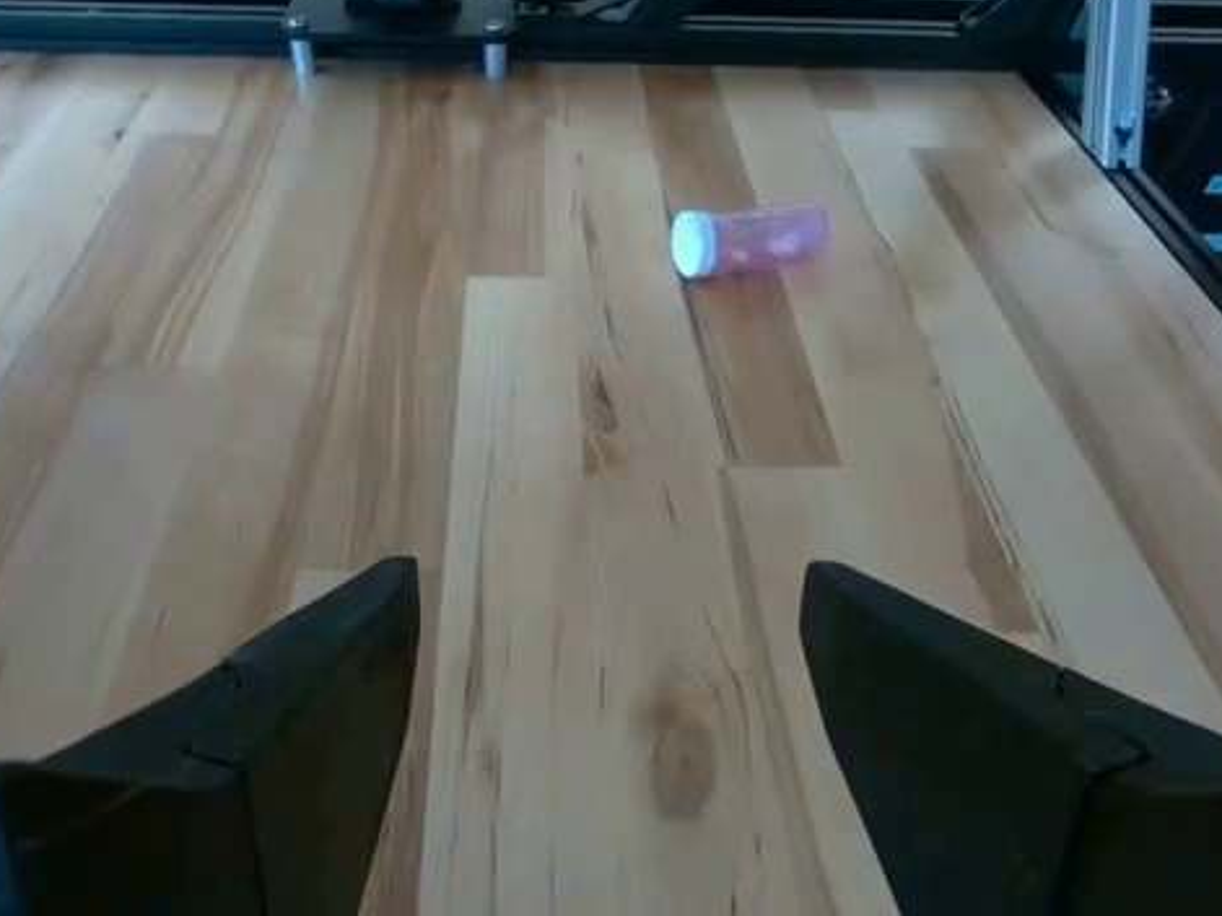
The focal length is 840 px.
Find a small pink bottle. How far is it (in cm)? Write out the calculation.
Location: (727, 242)
Opposite edges: (672, 246), (828, 237)
Span in pixels = √((828 - 672)² + (246 - 237)²) = 156 px
Actual span ≈ 6.7 cm
Depth = focal length · actual span / span in pixels = 840 · 6.7 / 156 = 36.1 cm
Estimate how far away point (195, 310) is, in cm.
32.8
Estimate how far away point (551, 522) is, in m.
0.27
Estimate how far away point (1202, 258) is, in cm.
37.2
